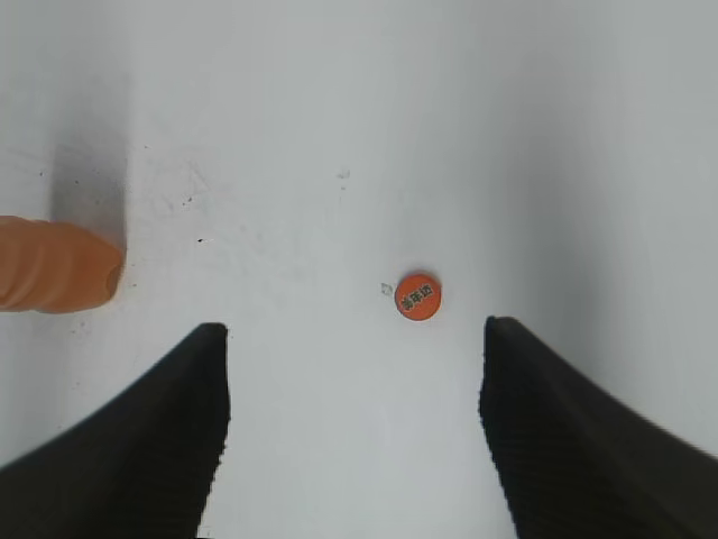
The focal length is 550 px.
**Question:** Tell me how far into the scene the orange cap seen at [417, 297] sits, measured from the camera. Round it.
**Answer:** 34 cm

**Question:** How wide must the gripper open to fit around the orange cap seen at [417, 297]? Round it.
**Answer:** 3 cm

